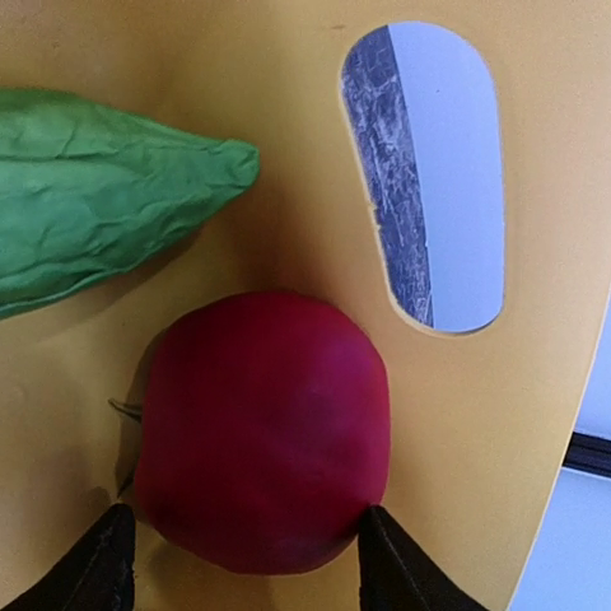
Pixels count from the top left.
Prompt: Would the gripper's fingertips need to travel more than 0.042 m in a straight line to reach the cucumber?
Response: Yes.

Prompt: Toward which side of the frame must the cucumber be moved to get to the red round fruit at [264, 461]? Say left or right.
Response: Right.

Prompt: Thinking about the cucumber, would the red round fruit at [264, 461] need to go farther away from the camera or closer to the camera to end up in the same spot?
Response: Closer.

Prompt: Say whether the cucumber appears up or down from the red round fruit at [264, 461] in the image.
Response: Up.

